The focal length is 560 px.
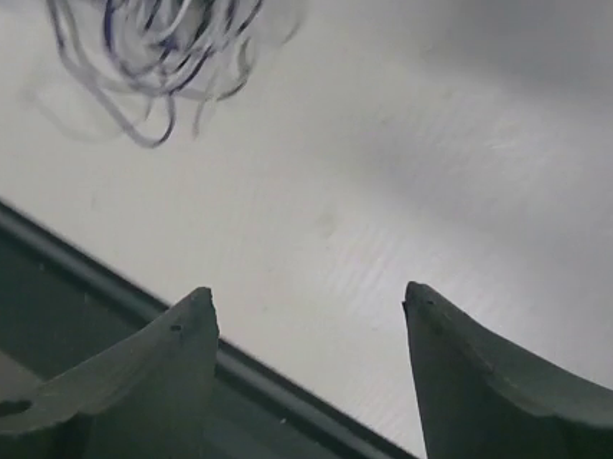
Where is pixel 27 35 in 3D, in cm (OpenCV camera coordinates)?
(-13.7, -9.6, 27.7)

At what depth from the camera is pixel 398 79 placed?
0.21 meters

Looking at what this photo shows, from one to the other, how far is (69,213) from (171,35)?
0.15m

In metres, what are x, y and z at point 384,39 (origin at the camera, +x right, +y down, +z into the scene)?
(0.028, -0.069, 0.204)

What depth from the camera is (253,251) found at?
0.941ft

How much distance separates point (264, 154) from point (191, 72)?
0.157ft

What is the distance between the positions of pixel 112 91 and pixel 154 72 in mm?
30

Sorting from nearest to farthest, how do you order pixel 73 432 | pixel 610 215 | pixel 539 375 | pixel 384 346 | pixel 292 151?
1. pixel 73 432
2. pixel 539 375
3. pixel 610 215
4. pixel 292 151
5. pixel 384 346

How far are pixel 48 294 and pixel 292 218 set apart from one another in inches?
8.52

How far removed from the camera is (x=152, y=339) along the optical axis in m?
0.11

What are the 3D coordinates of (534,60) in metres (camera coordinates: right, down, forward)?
(0.076, -0.056, 0.185)

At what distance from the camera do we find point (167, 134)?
10.68 inches

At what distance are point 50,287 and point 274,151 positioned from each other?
22.0 centimetres

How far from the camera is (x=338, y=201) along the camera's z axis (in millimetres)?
249

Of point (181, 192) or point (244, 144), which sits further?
point (181, 192)

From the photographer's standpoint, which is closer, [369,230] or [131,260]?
[369,230]

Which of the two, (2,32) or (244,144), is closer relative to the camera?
(244,144)

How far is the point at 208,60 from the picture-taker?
240 millimetres

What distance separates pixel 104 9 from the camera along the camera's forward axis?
0.24m

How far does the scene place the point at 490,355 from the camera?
0.09 metres

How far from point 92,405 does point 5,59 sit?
277mm

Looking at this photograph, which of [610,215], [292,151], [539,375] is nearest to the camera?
[539,375]

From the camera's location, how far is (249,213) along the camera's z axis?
27.4cm
